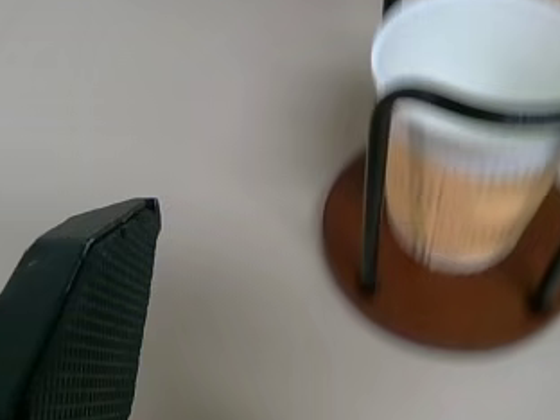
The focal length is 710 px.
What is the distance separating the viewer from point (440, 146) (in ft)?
0.684

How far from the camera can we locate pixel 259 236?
0.298 m

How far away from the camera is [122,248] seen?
0.087m

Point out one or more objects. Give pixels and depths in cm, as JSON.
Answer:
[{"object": "holder", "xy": [442, 307], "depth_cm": 26.9}]

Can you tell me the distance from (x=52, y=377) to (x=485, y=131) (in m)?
0.151

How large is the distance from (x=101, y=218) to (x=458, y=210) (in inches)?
6.41

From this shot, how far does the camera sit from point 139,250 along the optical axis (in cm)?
9.4

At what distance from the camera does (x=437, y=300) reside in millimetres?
271

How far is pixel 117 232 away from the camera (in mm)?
86

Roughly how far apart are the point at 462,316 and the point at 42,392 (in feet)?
0.731

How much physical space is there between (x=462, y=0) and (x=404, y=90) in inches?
2.64

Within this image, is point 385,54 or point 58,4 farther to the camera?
point 58,4

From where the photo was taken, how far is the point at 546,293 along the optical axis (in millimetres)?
257

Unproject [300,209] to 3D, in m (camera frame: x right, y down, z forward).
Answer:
(0.009, -0.001, 0.304)

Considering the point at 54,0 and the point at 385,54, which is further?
the point at 54,0

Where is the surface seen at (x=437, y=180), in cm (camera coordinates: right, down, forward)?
(5.0, -1.0, 22.4)

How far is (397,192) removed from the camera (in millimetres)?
250

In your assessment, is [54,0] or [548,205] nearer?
[548,205]
